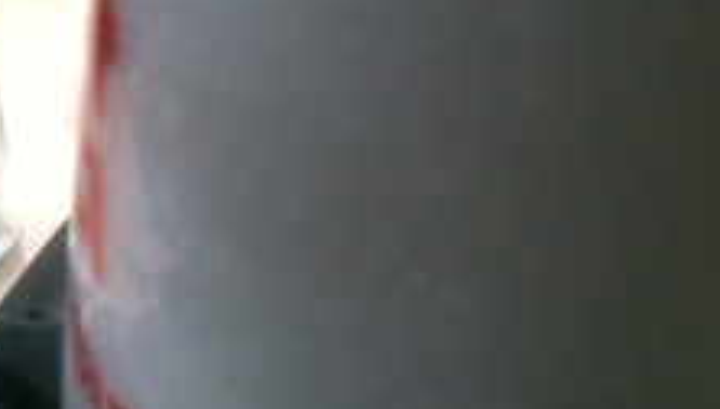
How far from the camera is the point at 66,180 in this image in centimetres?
19.3

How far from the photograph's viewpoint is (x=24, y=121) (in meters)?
0.21

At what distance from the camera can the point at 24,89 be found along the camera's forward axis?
0.22 metres

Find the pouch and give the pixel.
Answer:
(530, 196)

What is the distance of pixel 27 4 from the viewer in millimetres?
259

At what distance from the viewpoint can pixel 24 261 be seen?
16.8cm
